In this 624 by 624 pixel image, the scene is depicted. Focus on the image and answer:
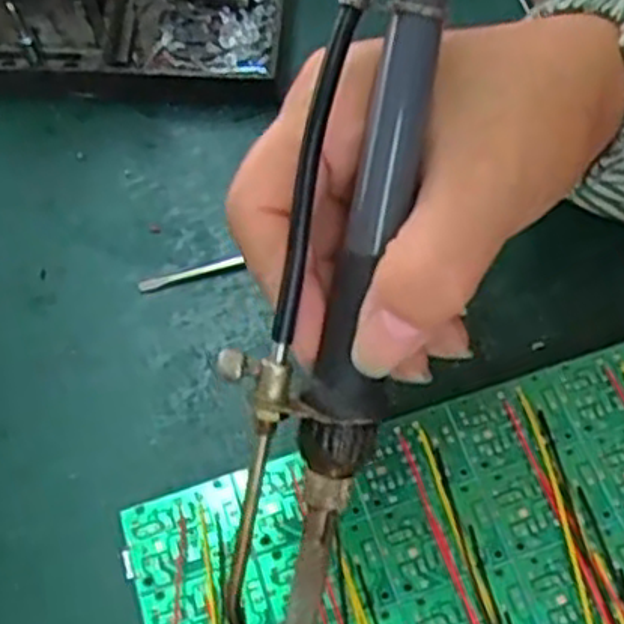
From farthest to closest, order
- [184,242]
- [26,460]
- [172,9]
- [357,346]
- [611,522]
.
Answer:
1. [172,9]
2. [184,242]
3. [26,460]
4. [611,522]
5. [357,346]

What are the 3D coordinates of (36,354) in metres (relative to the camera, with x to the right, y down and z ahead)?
(-0.094, 0.014, 0.320)

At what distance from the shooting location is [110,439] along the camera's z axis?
1.001 ft

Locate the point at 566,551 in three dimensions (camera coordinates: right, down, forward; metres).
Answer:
(0.074, 0.069, 0.270)

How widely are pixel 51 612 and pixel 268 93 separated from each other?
0.200 metres

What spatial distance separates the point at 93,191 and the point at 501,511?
190mm

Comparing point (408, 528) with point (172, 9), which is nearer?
point (408, 528)

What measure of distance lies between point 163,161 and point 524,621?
208mm

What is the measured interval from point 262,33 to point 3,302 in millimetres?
149

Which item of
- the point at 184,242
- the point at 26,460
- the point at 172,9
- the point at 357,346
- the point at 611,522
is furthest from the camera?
the point at 172,9

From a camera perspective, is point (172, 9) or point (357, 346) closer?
point (357, 346)

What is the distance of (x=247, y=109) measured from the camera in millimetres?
363

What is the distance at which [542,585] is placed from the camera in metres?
0.267

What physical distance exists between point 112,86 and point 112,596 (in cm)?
19.2

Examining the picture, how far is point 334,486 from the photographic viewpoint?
22.5 centimetres

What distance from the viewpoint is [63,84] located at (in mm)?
362

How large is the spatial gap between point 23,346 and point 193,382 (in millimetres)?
61

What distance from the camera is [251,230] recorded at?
21.9 cm

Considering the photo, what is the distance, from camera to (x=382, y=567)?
27.0 cm

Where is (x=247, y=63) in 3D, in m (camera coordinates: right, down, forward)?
(-0.026, -0.101, 0.367)

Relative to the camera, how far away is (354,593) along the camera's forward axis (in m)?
0.267

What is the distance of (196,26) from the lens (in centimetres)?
38.1

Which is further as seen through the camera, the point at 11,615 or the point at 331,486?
the point at 11,615
